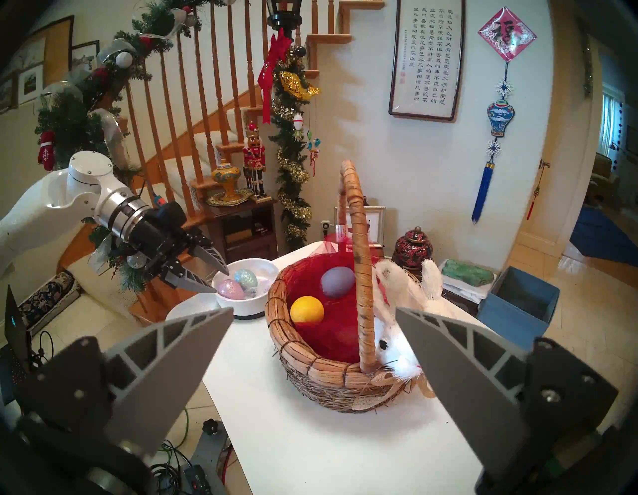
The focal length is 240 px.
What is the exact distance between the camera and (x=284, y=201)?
55.98 inches

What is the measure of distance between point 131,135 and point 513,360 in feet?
4.818

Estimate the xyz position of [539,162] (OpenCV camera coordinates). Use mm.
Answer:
(1101, -407, 990)

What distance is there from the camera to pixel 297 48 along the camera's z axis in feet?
3.285

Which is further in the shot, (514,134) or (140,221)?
(514,134)

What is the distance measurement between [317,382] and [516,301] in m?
1.620

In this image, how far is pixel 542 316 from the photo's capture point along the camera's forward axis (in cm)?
114.7

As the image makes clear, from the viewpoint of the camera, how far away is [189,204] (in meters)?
1.384

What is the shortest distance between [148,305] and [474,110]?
1.991 m

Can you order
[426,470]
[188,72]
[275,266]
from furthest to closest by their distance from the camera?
[188,72]
[275,266]
[426,470]

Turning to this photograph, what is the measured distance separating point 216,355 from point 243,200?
3.235 ft

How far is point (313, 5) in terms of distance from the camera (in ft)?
3.684

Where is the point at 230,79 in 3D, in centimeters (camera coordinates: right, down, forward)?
(-46.2, -91.6, 123.0)

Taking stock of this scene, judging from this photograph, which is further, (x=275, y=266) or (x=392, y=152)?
(x=392, y=152)

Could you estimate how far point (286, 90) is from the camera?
41.66 inches

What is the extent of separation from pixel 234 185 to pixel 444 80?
1.223m

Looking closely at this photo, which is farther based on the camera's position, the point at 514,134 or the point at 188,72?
the point at 188,72

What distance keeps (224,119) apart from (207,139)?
0.481 feet

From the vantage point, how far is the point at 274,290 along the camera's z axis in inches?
12.89

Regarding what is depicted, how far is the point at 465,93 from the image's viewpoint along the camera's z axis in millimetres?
1085

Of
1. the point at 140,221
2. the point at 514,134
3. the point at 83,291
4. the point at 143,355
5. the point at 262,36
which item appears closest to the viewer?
the point at 143,355

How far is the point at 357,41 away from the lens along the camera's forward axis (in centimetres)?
118.2

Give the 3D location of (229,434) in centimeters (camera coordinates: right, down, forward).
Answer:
(-10.8, 23.9, 27.4)
